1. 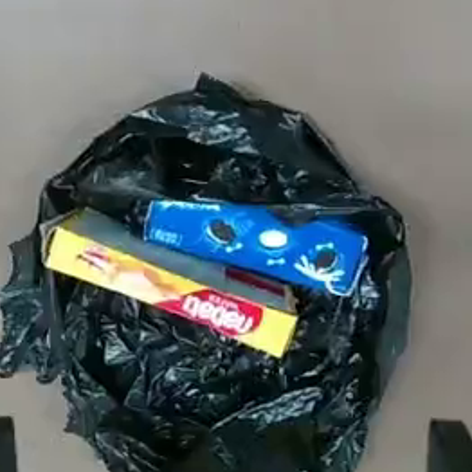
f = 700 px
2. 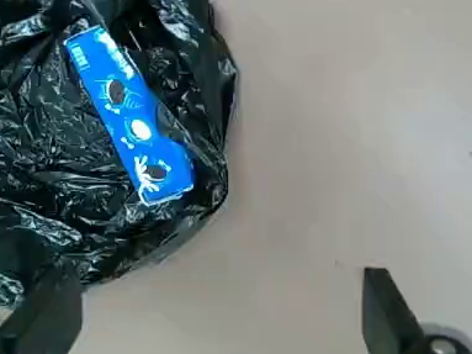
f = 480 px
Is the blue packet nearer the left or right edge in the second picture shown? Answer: left
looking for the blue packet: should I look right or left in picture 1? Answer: right
